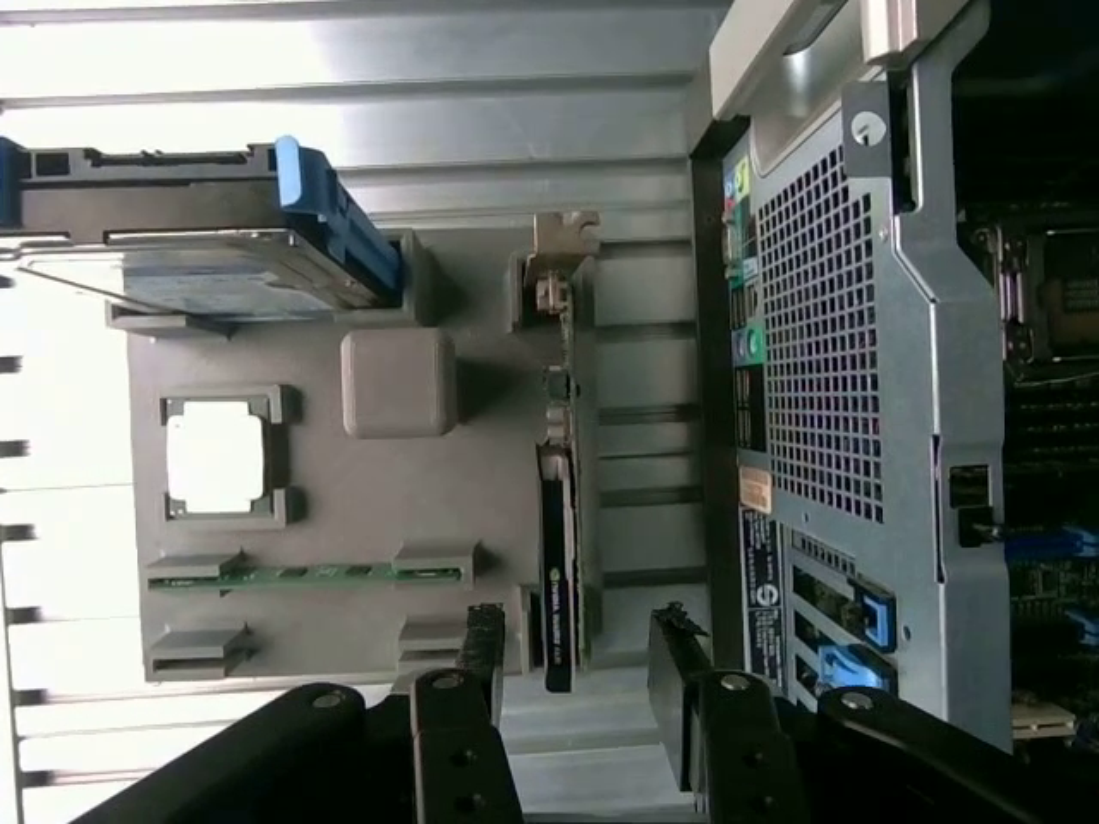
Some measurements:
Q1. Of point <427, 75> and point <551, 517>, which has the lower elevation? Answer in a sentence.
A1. It's point <427, 75>.

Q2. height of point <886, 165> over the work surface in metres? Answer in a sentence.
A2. It's 0.154 m up.

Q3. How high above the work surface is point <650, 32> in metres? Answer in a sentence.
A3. Its height is 0.000 m.

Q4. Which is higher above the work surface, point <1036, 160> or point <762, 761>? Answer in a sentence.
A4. It's point <762, 761>.

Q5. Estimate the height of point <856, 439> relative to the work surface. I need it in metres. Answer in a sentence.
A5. Its height is 0.128 m.

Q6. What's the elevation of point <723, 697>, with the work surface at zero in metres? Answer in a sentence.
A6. It's 0.229 m up.

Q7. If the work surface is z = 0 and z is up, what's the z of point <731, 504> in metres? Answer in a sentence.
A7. It's 0.017 m up.

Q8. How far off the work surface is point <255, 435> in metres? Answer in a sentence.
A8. Its height is 0.024 m.

